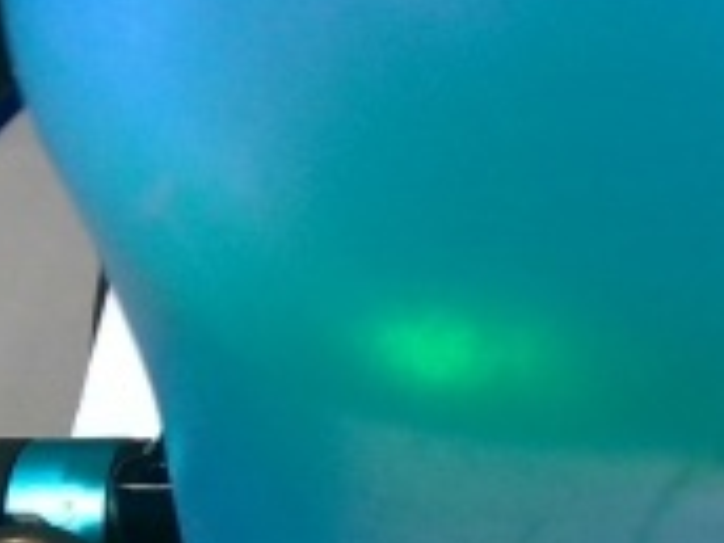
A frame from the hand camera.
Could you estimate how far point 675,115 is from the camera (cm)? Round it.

4 centimeters

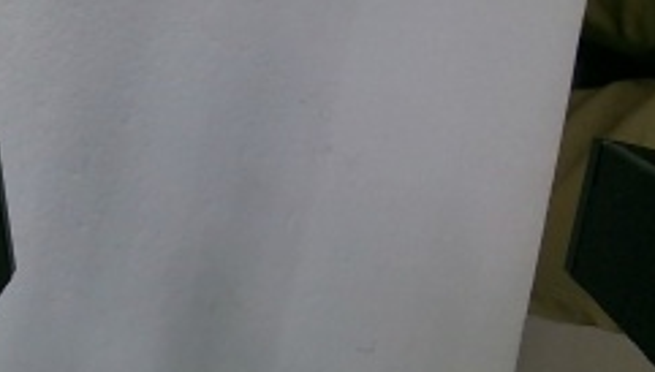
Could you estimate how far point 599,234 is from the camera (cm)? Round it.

10 centimeters

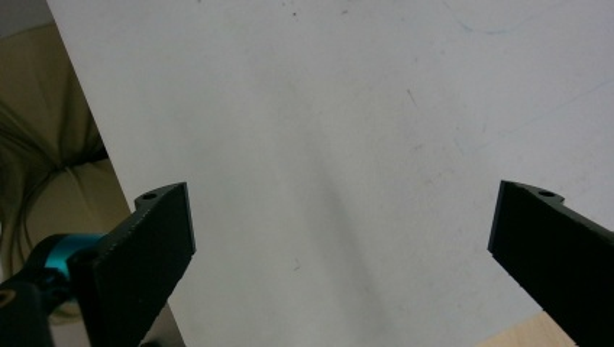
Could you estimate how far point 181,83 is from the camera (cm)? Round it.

26 centimeters

